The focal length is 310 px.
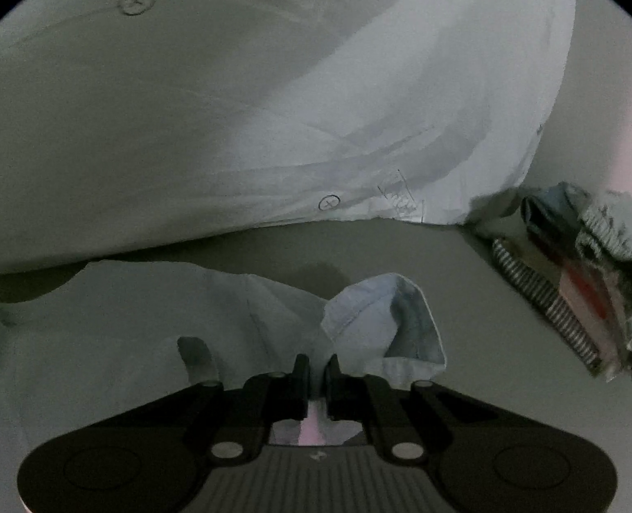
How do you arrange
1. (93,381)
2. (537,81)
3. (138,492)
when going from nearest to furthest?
(138,492) → (93,381) → (537,81)

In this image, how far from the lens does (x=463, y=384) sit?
0.906 ft

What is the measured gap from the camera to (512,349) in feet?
1.06

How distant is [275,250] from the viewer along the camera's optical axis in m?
0.40

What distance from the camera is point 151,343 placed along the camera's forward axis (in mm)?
259

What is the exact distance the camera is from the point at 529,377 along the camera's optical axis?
28.8 cm

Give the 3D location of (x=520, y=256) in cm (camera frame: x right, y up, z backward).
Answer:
(30.6, 0.7, -38.8)

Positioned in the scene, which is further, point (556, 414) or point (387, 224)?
point (387, 224)

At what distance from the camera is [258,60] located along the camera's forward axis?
226mm

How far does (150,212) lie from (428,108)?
0.34m

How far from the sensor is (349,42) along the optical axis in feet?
0.81

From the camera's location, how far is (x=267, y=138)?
11.17 inches

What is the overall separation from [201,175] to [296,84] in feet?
0.42

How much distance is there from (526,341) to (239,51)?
0.47 m

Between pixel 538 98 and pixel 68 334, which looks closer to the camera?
pixel 68 334

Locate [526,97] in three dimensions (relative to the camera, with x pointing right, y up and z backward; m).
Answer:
(0.342, 0.274, -0.368)

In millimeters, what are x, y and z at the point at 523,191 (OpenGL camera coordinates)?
(390, 134, -475)

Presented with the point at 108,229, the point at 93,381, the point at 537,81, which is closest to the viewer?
the point at 93,381

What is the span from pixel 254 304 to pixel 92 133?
0.776 ft

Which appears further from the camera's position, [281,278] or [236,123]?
[281,278]

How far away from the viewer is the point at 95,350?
0.769 feet

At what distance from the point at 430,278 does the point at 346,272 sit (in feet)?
0.41

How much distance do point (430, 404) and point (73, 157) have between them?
0.31m
